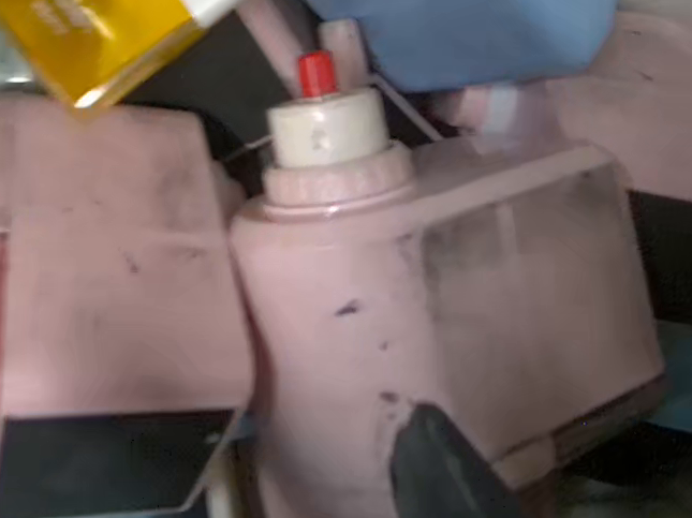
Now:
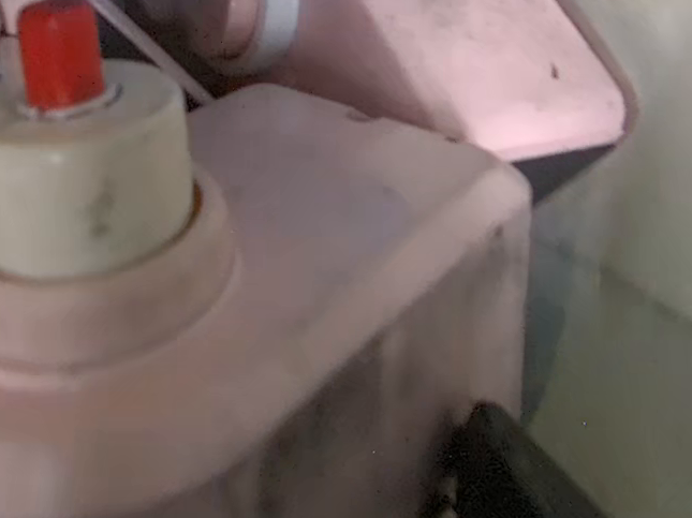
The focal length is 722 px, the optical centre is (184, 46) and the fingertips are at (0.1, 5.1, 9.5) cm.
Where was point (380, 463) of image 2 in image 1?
[510, 284]
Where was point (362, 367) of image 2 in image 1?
[482, 218]
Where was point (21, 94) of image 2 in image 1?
[300, 93]
